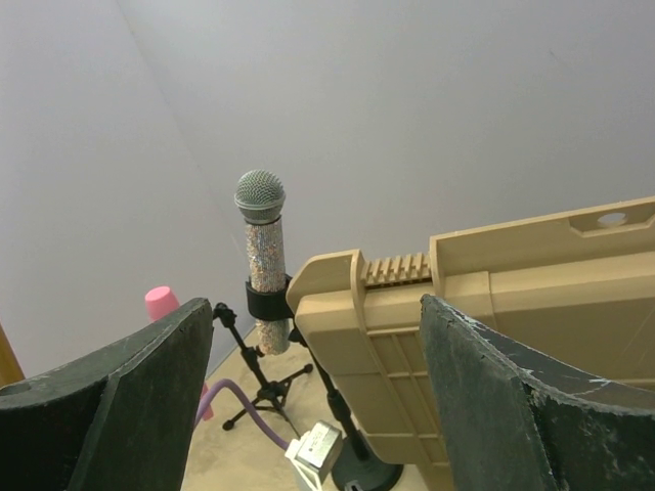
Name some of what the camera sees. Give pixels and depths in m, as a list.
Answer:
- glittery silver-headed microphone (265, 251): 0.473 m
- tan ribbed plastic case (540, 297): 0.259 m

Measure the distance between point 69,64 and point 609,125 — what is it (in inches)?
34.56

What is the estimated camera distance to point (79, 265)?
817 millimetres

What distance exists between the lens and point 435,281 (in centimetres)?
27.7

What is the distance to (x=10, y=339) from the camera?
2.390ft

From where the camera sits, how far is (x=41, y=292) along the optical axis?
76.6cm

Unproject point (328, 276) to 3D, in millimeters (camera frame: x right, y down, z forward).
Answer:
(0, 23, 324)

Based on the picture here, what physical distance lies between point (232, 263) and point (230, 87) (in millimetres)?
446

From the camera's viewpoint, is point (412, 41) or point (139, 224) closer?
point (412, 41)

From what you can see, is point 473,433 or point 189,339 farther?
point 189,339

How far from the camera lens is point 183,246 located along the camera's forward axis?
99.7 cm

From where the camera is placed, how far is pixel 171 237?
97.1 centimetres

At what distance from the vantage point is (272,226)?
464 millimetres

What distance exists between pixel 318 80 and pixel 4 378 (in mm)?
581

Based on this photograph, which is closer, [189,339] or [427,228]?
[189,339]

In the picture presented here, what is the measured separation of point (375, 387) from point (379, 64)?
1.596 ft

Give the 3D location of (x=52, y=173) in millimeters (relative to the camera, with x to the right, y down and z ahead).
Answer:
(-493, -129, 781)

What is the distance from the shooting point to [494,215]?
2.298ft
